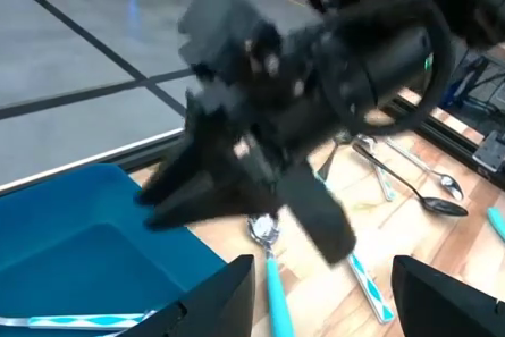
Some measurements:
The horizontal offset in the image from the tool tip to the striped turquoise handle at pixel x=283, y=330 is 1.8 cm left.
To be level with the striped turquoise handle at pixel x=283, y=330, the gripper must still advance 17.6 cm.
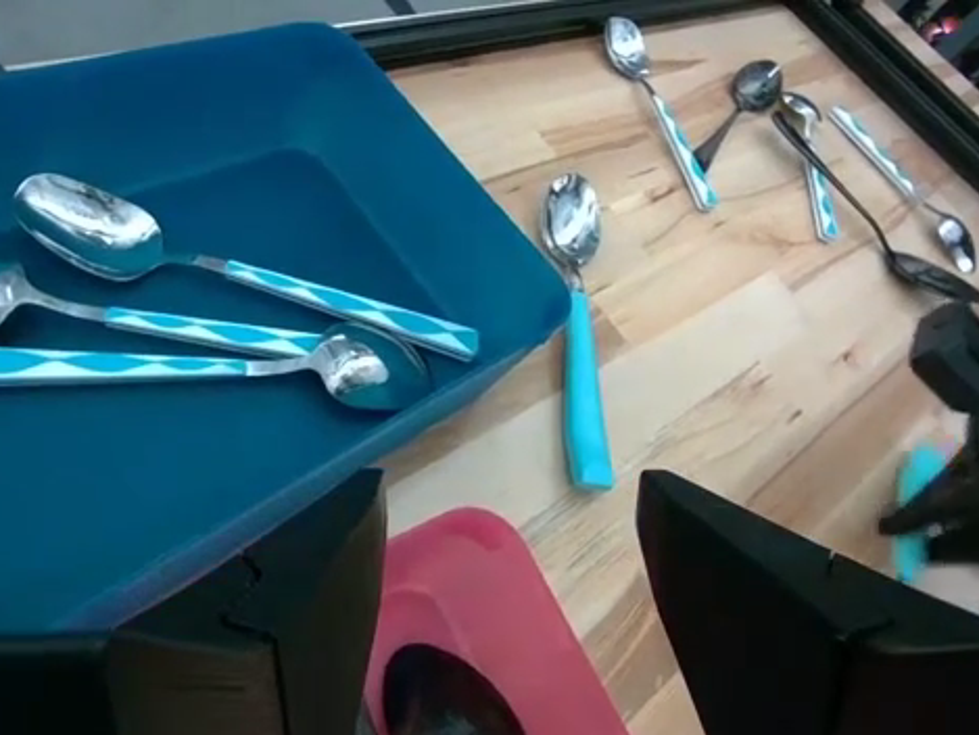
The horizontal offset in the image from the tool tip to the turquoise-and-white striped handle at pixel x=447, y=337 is 1.3 cm left.
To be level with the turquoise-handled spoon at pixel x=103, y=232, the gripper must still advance 17.9 cm.
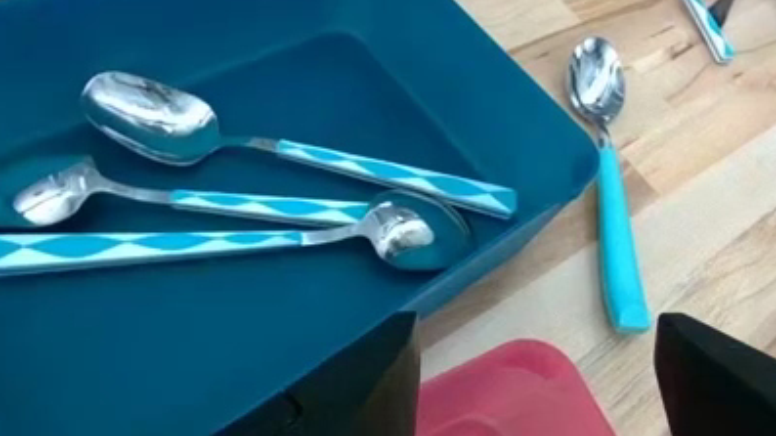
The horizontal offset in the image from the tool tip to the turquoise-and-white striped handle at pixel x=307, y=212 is 9.0 cm left.
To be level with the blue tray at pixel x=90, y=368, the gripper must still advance 11.3 cm.
